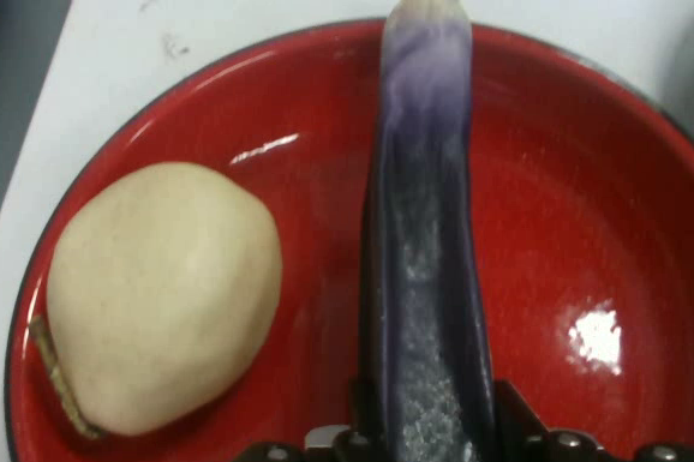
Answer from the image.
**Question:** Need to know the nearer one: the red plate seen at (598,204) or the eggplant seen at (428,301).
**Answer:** The eggplant is nearer the lens.

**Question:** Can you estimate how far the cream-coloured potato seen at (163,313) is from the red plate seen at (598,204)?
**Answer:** Around 0.159 metres, point to point.

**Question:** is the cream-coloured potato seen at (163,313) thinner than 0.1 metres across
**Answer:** Yes.

